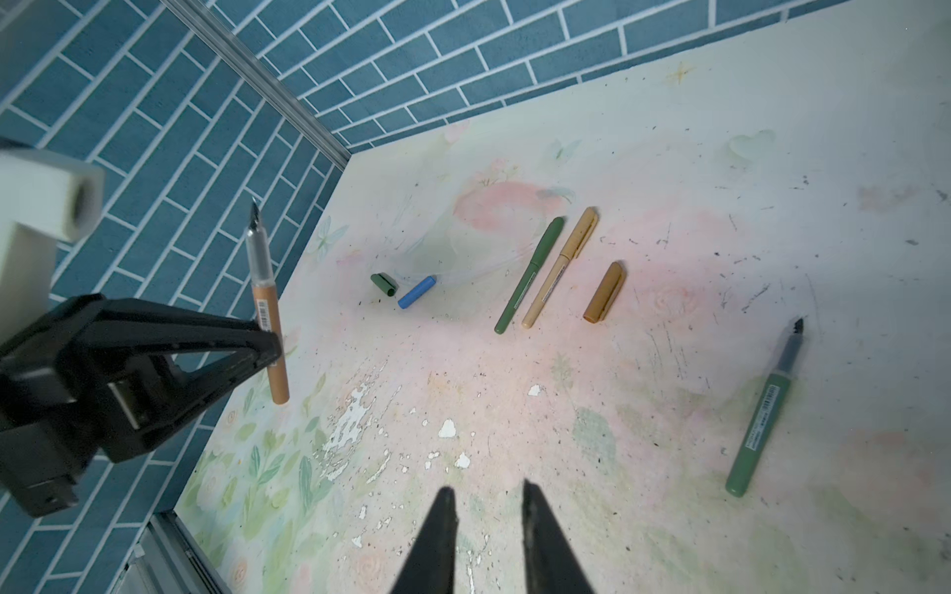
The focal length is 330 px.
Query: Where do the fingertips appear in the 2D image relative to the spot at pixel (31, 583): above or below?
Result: above
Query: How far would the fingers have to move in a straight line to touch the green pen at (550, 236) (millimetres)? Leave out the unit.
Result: 313
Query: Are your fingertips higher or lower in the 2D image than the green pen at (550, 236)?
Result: lower
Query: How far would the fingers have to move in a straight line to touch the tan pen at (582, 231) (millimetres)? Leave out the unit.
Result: 307
